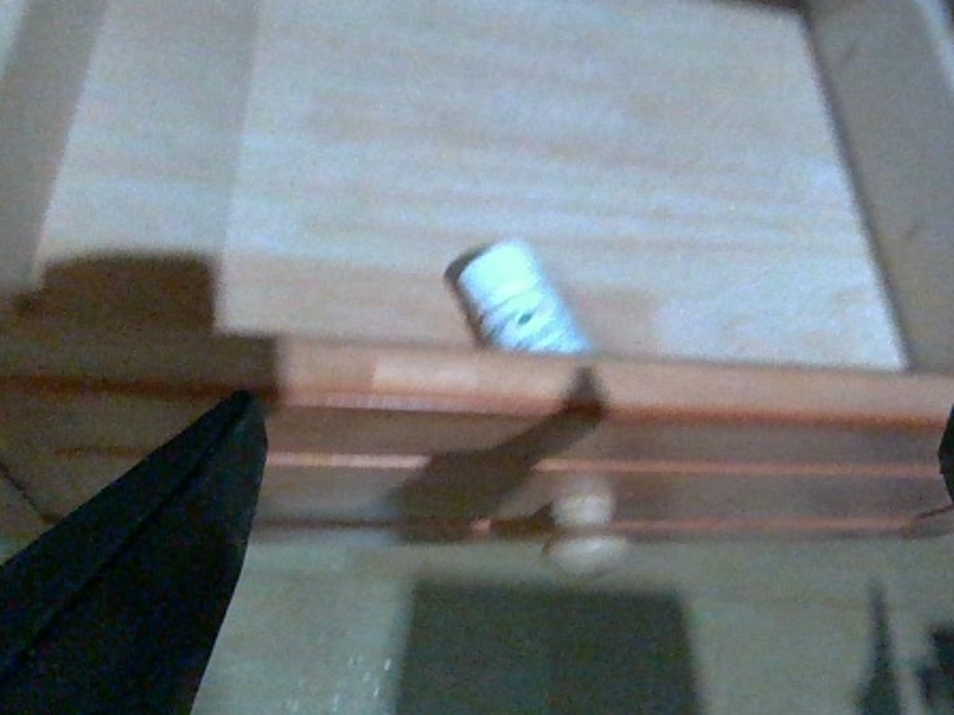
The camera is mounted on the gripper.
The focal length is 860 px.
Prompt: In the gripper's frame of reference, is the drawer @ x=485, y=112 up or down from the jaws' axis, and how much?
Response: 73 millimeters down.

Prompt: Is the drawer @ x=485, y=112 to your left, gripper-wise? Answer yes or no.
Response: Yes.

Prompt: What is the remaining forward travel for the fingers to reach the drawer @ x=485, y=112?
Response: 299 millimeters.

